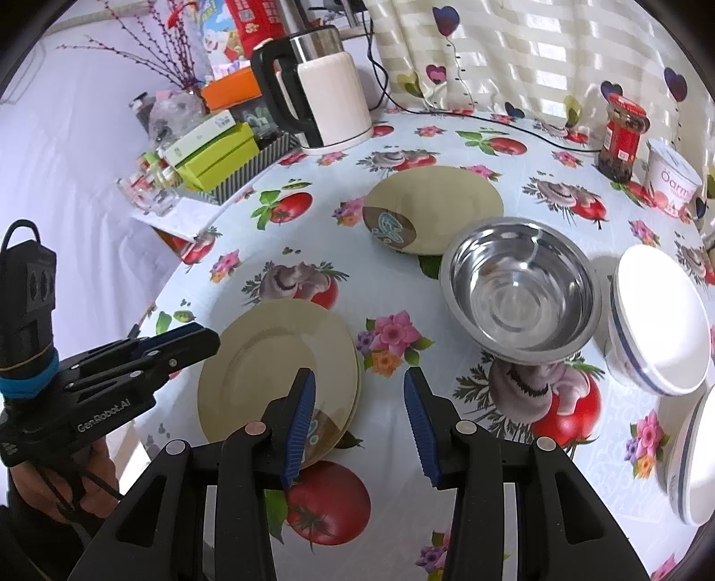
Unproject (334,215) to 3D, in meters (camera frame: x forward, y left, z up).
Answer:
(0.322, 0.027, 0.108)

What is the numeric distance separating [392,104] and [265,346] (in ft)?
1.913

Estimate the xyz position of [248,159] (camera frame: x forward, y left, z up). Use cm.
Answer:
(47.7, 22.3, 29.6)

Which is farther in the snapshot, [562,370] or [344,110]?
[344,110]

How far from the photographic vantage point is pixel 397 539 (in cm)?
13.1

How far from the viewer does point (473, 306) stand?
209mm

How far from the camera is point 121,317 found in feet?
2.841

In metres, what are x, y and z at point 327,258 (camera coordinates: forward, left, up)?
(0.284, 0.031, 0.047)

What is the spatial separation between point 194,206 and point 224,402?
0.484 metres

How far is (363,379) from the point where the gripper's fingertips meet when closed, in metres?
0.077

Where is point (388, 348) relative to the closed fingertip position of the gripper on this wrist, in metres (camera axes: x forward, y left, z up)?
(0.082, -0.023, 0.002)

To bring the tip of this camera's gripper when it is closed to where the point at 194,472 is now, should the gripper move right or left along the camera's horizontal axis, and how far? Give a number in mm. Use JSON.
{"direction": "left", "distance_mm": 48}

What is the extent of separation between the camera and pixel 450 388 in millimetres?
181

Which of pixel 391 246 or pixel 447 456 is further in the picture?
pixel 391 246

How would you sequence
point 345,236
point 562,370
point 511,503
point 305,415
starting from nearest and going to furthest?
point 305,415
point 511,503
point 562,370
point 345,236

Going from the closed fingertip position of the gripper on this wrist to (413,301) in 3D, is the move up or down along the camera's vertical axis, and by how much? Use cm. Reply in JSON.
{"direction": "up", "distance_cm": 3.9}

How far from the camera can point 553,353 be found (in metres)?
0.136

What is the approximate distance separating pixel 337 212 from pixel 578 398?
31.7 centimetres

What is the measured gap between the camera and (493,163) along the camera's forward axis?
1.023ft

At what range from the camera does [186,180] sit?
1.758 ft

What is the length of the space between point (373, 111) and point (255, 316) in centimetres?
55.9

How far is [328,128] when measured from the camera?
1.297 ft

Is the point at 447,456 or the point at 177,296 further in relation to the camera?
the point at 177,296

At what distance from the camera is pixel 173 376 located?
0.256 meters

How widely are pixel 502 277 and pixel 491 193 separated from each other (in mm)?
103

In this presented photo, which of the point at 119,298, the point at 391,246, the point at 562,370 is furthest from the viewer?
the point at 119,298

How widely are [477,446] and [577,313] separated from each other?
157 mm
